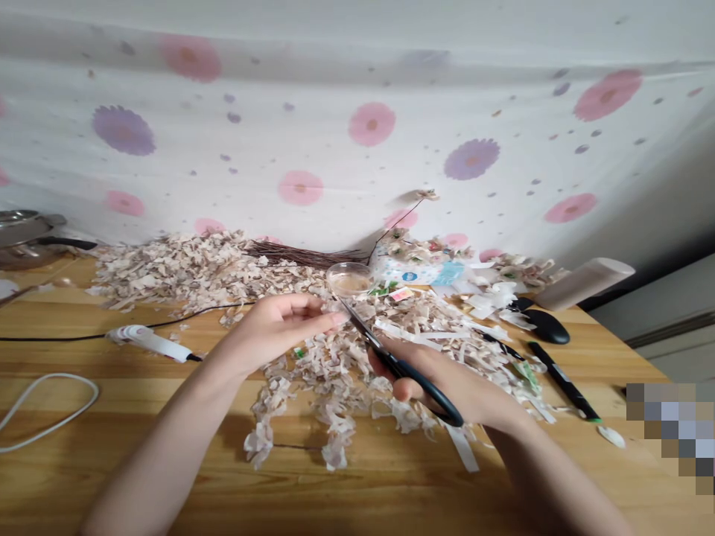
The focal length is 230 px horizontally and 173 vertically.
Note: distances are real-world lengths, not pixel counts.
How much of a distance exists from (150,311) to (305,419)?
36.8cm

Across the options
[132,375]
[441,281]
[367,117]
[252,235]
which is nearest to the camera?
[132,375]

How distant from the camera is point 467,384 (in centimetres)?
21.1

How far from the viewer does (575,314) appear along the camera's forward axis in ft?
2.11

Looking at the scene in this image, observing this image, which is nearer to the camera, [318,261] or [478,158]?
[478,158]

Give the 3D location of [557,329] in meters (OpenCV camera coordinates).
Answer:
(0.397, 0.165, 0.556)

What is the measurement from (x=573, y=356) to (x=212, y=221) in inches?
32.10

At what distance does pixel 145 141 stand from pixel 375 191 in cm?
43.4

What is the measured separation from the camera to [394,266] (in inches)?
21.46

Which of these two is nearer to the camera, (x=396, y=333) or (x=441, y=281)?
(x=396, y=333)

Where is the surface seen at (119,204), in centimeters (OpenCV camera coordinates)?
(-51.5, -18.3, 43.0)

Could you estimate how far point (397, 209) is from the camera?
1.790ft

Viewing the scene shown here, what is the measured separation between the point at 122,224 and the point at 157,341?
42.9 centimetres

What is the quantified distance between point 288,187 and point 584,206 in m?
0.66

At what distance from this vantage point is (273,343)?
0.556 ft

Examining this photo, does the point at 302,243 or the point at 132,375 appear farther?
the point at 302,243

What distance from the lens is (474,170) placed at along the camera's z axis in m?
0.49

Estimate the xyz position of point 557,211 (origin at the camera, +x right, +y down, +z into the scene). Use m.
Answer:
(0.444, -0.172, 0.612)

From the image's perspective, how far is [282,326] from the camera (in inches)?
7.08

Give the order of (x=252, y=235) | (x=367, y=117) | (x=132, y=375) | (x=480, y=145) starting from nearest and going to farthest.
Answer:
(x=132, y=375), (x=367, y=117), (x=480, y=145), (x=252, y=235)

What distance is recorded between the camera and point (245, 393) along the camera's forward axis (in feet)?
1.06

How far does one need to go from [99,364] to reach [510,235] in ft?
2.98

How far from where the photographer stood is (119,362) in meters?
0.31
